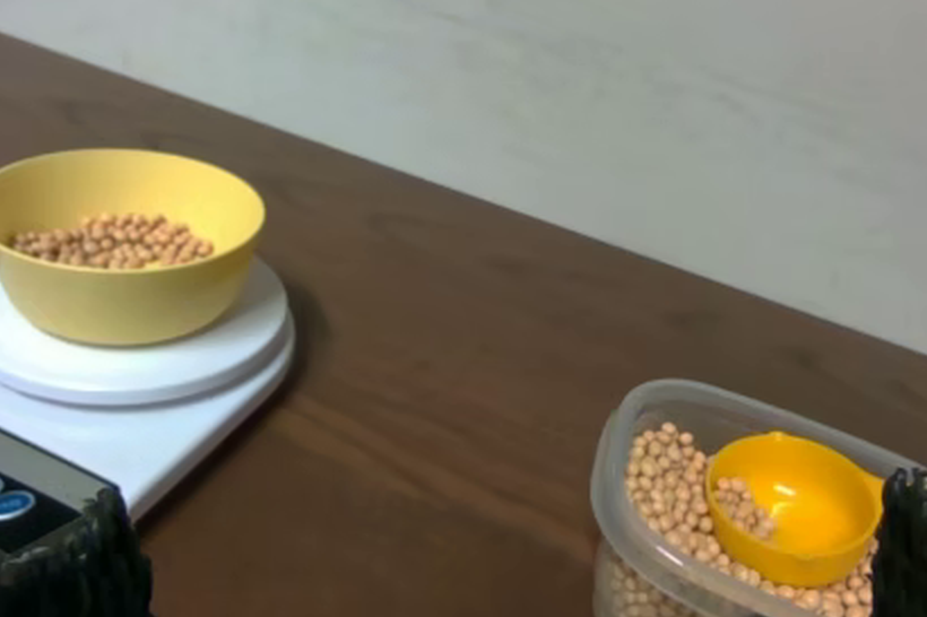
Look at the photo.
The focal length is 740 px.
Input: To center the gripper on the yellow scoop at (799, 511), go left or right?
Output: That's right.
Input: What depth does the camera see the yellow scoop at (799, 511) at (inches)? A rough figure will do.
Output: Somewhere near 12 inches.
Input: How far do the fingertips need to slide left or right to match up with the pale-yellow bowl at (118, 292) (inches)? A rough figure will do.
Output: Approximately 6 inches left.
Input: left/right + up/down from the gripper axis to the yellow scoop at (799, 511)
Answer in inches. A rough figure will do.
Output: It's 5 inches right and 5 inches down.
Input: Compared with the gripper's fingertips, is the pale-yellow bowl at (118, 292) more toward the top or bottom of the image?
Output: The pale-yellow bowl at (118, 292) is nearer the top of the image than the gripper's fingertips.
